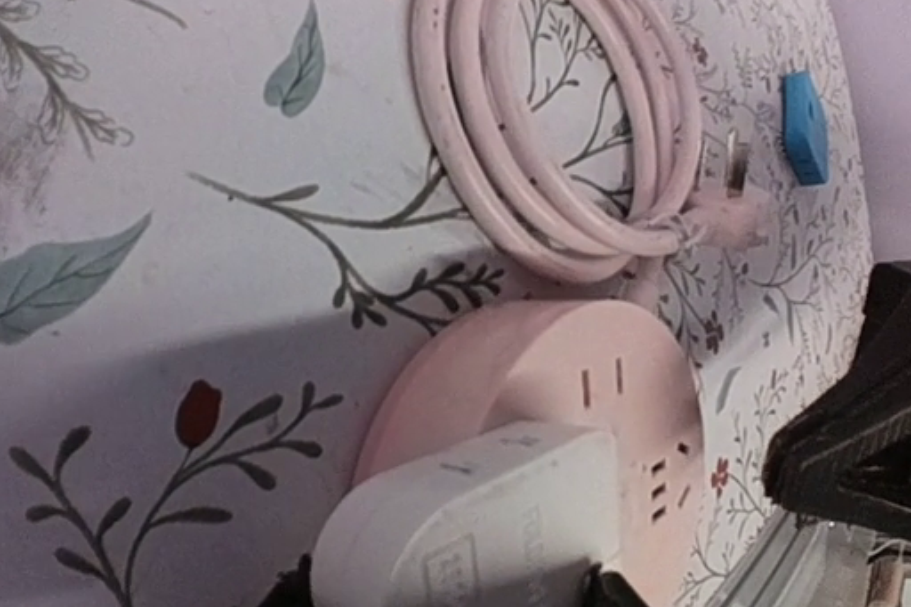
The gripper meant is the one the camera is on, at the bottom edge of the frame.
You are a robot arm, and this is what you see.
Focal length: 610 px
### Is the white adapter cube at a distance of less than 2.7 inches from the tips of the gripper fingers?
yes

